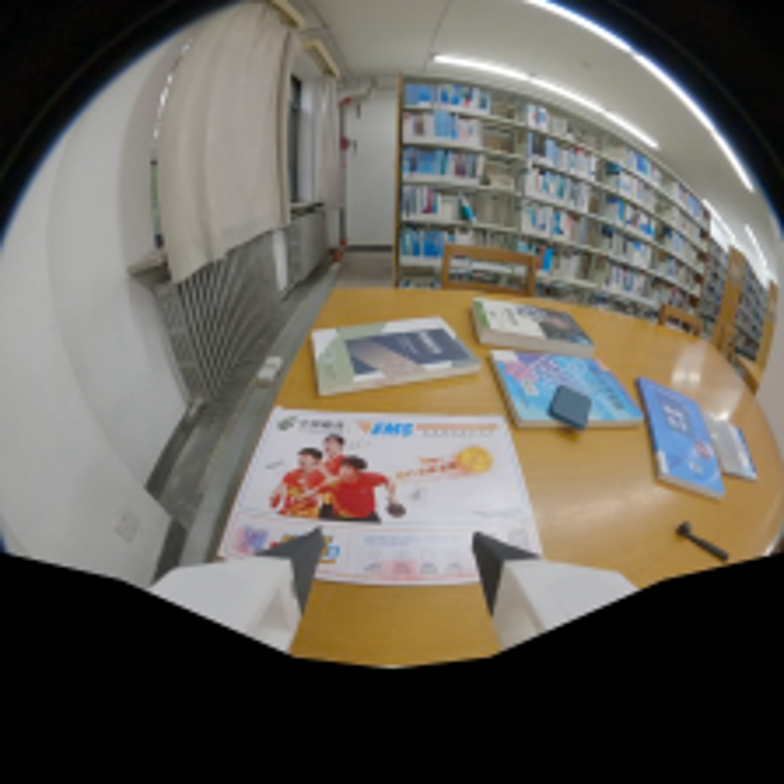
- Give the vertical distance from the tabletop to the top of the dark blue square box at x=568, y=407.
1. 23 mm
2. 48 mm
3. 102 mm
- 1
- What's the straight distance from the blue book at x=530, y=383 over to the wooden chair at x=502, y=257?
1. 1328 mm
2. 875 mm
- 2
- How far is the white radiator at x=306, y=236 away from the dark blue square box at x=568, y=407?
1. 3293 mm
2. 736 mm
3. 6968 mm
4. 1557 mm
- 1
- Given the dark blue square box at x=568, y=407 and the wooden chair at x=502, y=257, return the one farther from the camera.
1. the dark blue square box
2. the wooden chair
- 2
